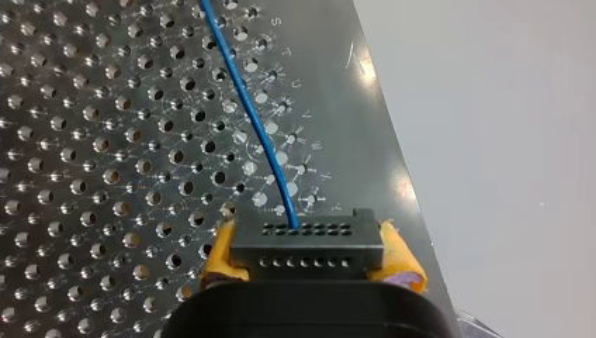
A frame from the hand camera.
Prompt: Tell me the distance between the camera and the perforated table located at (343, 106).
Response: Maybe 26.0 cm.

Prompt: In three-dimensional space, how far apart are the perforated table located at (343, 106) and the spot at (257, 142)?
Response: Close to 5.7 cm.

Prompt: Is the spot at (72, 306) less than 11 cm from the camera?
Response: no

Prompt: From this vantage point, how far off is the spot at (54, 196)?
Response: The camera is 25.2 cm from the spot at (54, 196).

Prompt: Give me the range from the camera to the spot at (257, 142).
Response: About 25.8 cm.

